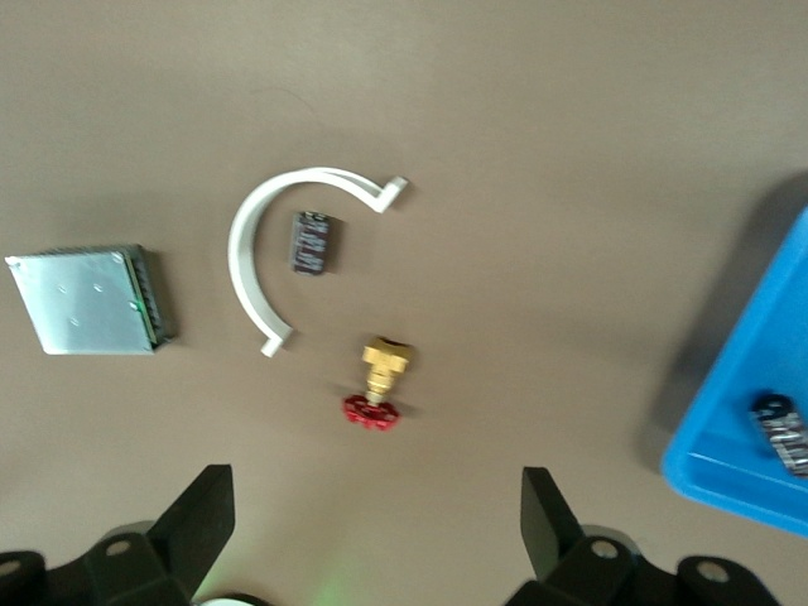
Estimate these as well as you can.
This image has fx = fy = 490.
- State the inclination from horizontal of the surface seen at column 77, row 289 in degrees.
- roughly 1°
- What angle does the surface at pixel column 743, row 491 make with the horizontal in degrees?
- roughly 66°
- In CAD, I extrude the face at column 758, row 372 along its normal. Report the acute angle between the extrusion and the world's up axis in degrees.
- roughly 1°
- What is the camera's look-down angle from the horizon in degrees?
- roughly 66°
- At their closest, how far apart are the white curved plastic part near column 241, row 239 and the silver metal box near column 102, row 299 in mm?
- roughly 91 mm
